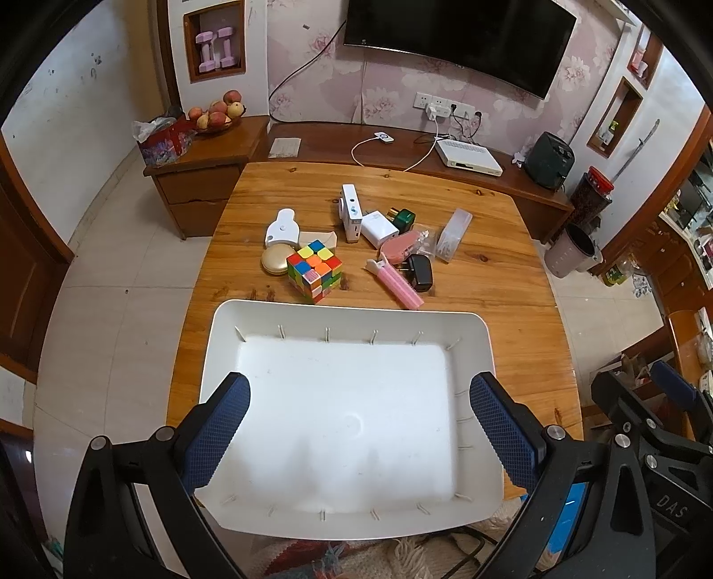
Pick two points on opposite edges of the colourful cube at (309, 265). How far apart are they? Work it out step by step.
Real size ≈ 7.1 cm
Edge pixels: (297, 251), (331, 289)
Apparent size = sqrt((331 - 297)^2 + (289 - 251)^2) = 51 px
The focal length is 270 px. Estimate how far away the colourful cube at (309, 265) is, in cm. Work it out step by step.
Distance from the camera = focal length * real size / apparent size = 270 * 7.1 / 51 = 37.6 cm
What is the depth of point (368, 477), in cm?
27.9
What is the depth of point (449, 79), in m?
0.98
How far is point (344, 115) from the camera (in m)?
1.19
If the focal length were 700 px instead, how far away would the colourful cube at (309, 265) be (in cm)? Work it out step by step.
Distance from the camera = focal length * real size / apparent size = 700 * 7.1 / 51 = 97.5 cm
